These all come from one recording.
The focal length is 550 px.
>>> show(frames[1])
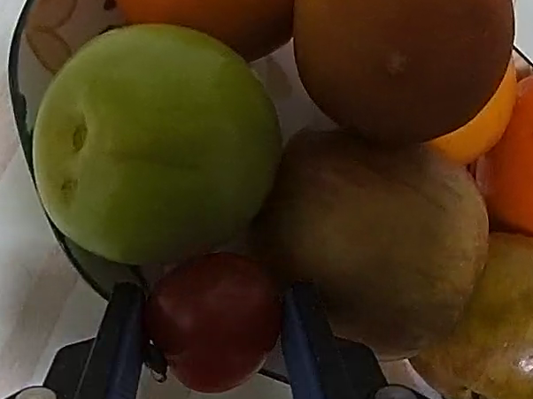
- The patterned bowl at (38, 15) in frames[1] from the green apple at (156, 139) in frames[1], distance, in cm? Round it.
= 6
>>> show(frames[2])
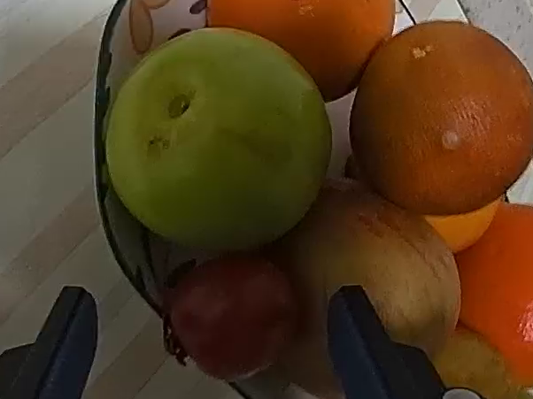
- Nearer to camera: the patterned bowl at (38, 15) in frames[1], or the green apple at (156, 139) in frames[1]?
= green apple
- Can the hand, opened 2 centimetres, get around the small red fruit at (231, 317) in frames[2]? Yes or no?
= no
